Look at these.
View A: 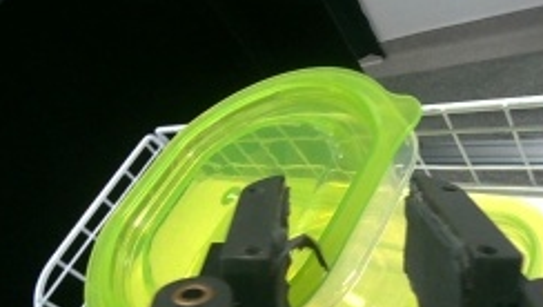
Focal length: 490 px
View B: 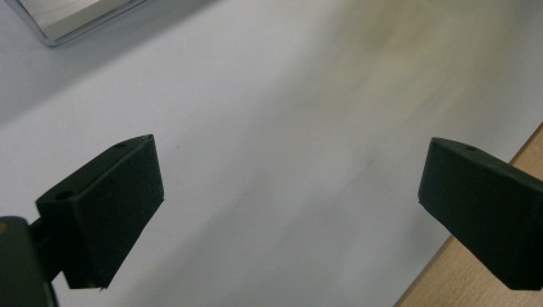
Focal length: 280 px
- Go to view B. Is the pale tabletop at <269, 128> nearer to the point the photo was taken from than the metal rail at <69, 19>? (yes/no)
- yes
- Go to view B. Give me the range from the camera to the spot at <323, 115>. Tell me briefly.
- Around 15 cm.
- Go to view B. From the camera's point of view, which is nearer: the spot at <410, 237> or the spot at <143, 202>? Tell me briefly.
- Pretty sure it's the spot at <143, 202>.
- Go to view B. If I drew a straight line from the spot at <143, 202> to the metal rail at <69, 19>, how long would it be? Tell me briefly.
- Approximately 17 cm.
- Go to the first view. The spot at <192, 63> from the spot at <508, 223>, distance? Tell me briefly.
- ~127 cm
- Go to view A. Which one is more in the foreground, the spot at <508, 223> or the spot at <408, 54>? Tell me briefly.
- The spot at <508, 223> is the nearer one.
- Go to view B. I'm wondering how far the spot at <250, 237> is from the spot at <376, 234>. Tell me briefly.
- Close to 6 cm.
